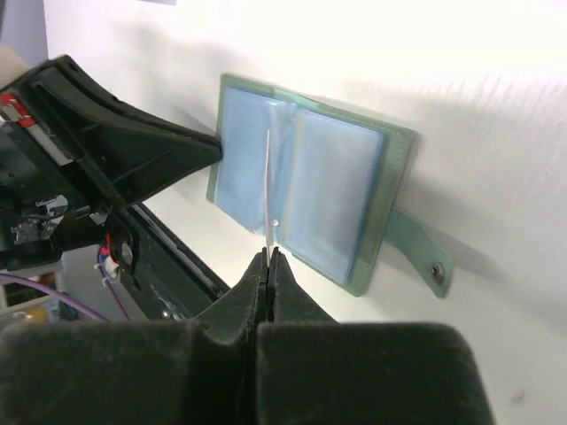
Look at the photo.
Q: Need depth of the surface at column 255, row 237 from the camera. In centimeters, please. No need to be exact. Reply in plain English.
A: The surface at column 255, row 237 is at a depth of 27 centimeters.
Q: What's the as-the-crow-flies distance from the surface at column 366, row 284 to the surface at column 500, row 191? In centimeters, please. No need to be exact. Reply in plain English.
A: Between the surface at column 366, row 284 and the surface at column 500, row 191, the distance is 9 centimeters.
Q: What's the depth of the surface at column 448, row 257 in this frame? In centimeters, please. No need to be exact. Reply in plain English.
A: The distance from the camera to the surface at column 448, row 257 is 17 centimeters.
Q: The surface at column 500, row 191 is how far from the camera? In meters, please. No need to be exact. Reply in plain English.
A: In this image, the depth of the surface at column 500, row 191 is roughly 0.15 meters.
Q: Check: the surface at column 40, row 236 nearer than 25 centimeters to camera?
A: No
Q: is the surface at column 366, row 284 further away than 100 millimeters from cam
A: Yes
